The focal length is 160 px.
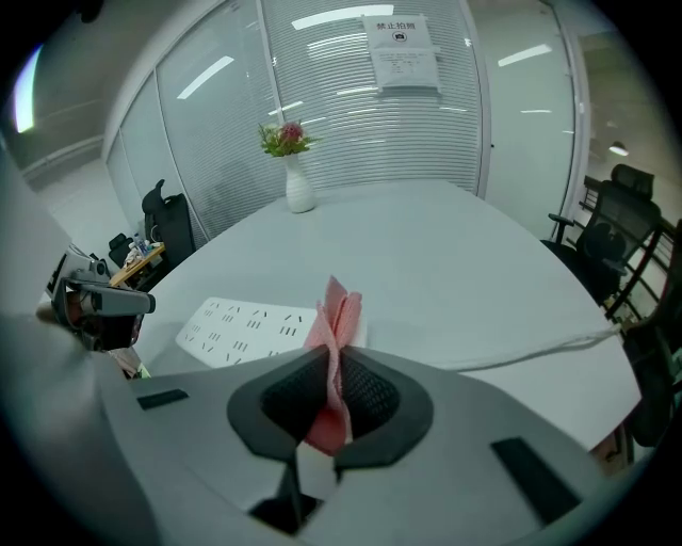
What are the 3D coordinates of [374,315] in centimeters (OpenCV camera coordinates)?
(4.1, 5.3, 17.2)

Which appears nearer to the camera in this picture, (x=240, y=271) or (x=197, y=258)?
(x=240, y=271)

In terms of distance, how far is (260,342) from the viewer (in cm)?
13.3

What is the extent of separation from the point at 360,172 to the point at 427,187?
39.0cm

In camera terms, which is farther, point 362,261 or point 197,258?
point 197,258

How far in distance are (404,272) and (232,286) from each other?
0.959ft

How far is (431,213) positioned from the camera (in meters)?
0.37

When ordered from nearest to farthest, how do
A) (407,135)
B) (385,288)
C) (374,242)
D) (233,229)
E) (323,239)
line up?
(385,288), (374,242), (323,239), (233,229), (407,135)

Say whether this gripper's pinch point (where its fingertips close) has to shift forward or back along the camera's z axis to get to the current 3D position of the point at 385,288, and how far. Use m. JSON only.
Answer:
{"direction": "forward", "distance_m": 0.095}

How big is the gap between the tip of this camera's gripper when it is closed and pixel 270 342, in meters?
0.06

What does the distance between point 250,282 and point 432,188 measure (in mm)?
754

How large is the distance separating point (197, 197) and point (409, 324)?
6.098 feet

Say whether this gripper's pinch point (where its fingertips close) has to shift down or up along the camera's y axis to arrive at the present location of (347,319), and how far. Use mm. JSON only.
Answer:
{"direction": "up", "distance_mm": 19}

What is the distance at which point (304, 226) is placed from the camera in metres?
0.44

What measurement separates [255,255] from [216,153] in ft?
4.06

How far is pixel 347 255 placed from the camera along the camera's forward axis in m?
0.28

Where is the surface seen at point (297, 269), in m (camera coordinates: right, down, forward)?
(-0.068, 0.003, 0.271)

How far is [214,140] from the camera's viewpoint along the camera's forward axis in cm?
83.0

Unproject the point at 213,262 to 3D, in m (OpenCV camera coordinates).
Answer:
(-0.330, -0.012, 0.367)

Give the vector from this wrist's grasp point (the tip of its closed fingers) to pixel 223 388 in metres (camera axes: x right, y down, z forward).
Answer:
(-0.040, -0.004, -0.059)

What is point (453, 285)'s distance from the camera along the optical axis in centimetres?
18.1

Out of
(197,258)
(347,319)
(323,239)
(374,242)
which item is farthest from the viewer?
(197,258)

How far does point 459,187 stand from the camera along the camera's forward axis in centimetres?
75.0

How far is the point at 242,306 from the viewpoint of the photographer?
175 millimetres

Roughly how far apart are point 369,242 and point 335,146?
0.80 metres

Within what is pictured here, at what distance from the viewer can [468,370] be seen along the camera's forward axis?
0.321ft
